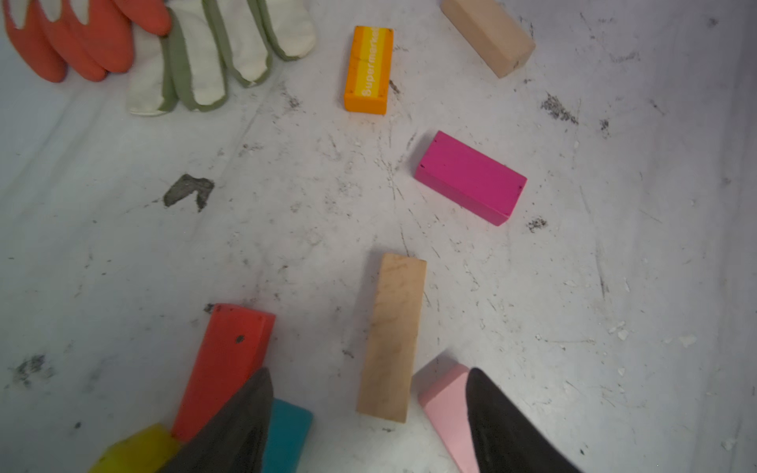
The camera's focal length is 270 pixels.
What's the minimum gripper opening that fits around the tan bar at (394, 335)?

Just about 2.5 cm.

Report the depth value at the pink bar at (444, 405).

The camera is 12.8 cm from the pink bar at (444, 405).

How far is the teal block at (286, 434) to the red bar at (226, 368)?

Around 4.3 cm.

